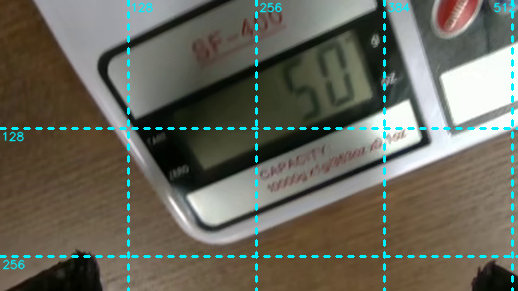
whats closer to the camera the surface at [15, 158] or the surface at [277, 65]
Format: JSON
{"estimate": "surface at [277, 65]"}

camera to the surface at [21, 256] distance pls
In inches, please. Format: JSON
{"estimate_in": 5.5}

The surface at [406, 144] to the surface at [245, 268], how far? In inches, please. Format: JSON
{"estimate_in": 2.7}

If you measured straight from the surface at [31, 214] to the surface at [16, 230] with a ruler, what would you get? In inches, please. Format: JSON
{"estimate_in": 0.3}

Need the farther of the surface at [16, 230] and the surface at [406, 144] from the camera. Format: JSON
{"estimate": "surface at [16, 230]"}

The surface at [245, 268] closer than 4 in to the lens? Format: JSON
{"estimate": false}

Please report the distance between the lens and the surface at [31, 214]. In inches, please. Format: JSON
{"estimate_in": 5.4}

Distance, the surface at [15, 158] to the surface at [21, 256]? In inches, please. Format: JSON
{"estimate_in": 1.4}

